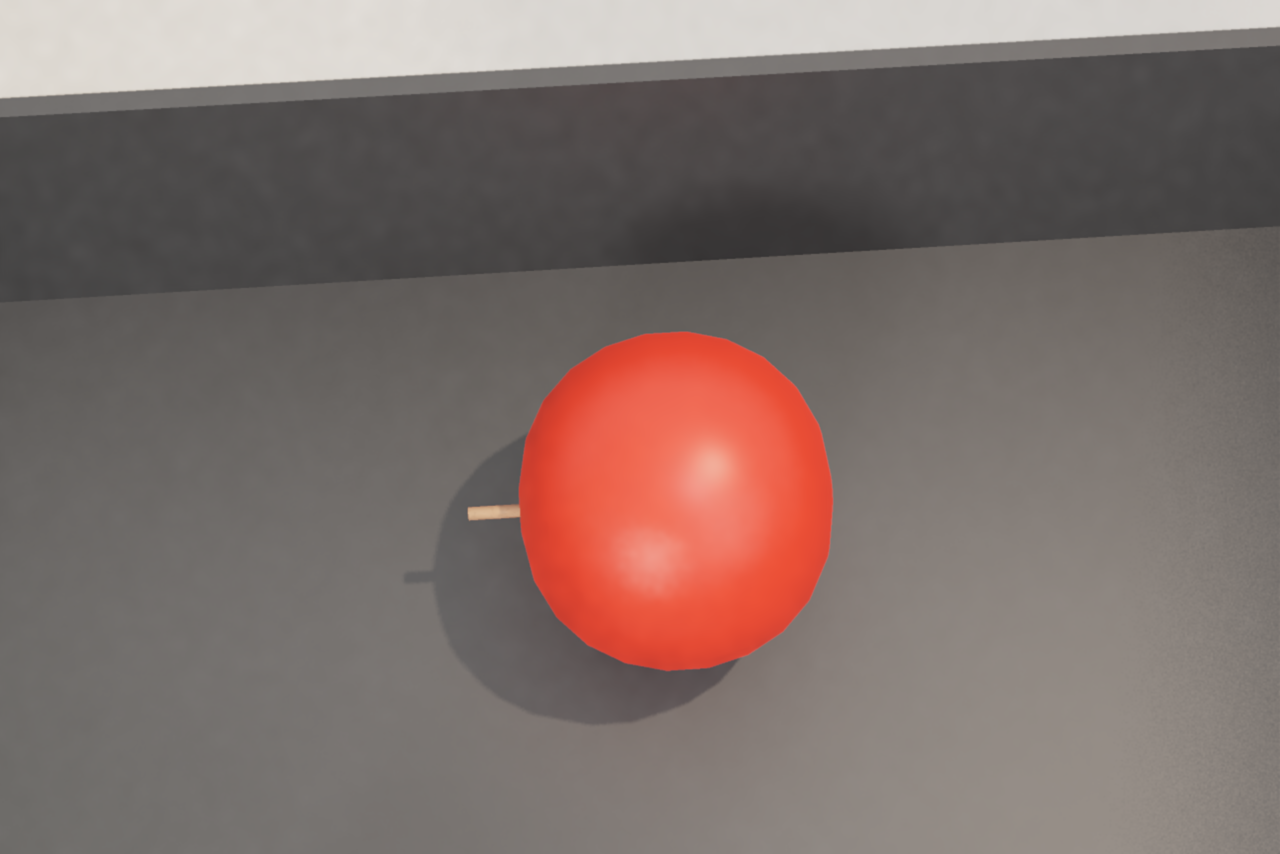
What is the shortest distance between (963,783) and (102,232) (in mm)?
213

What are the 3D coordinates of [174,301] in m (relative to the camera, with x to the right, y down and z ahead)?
(-0.105, -0.028, 0.398)

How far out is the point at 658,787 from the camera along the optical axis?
354 millimetres

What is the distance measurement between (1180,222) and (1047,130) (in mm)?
58

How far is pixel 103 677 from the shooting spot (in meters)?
0.363

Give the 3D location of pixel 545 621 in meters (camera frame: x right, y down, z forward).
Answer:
(-0.020, 0.041, 0.368)

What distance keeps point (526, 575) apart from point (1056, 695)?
113 mm

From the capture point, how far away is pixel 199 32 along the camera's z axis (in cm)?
154.6

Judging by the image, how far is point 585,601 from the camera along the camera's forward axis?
0.322m

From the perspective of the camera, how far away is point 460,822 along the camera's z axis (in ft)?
1.153

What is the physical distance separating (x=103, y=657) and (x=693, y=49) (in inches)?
49.06

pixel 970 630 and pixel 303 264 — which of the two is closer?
pixel 970 630

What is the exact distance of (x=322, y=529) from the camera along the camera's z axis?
37.6 centimetres

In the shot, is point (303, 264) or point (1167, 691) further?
point (303, 264)

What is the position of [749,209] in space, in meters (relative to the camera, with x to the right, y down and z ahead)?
(0.024, -0.047, 0.383)

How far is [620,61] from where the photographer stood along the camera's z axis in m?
1.536

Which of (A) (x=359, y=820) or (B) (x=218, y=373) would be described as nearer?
(A) (x=359, y=820)

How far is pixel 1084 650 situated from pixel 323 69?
127.2 cm

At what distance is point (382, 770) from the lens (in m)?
0.355

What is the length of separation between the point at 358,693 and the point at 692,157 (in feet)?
0.426

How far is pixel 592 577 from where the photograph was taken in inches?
12.54
